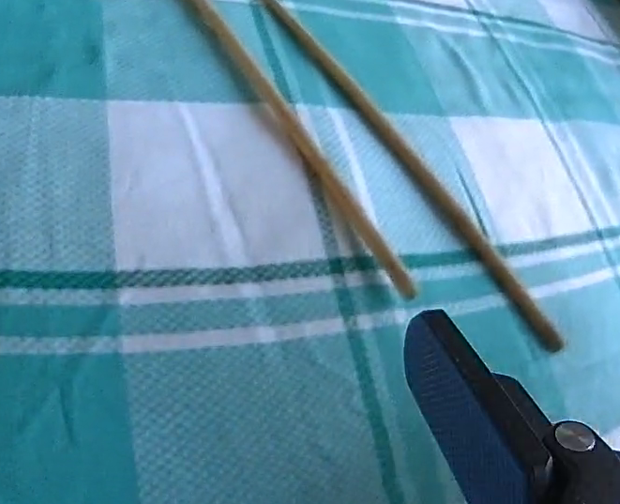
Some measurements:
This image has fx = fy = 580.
In this picture, how far from the camera is pixel (315, 246)? No need to be exact. 9 inches
What depth would a depth sensor at the camera report for pixel (278, 130)? No need to be exact. 9 inches
Distance of pixel (332, 190) from camera < 19 inches? (yes/no) yes
Find the distance between pixel (99, 221) and pixel (253, 404). No need to be exact. 3 inches
